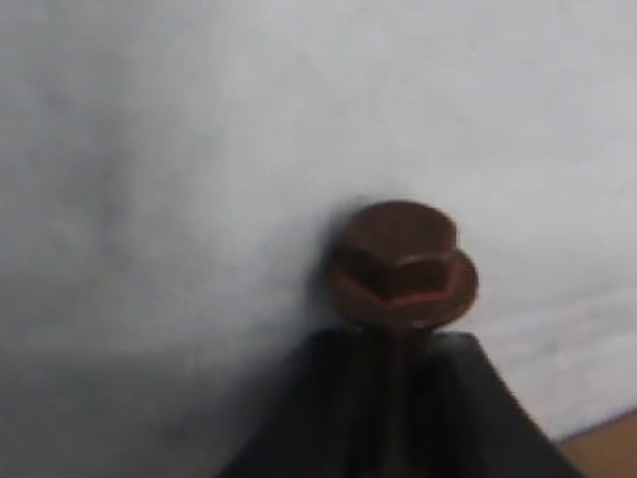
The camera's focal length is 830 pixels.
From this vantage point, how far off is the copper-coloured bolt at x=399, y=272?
0.103 metres.
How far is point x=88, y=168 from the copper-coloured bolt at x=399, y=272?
0.038 metres.
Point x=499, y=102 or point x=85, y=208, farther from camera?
Point x=499, y=102.
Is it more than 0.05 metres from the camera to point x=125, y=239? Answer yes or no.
Yes.
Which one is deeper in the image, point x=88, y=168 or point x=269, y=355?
Point x=269, y=355.
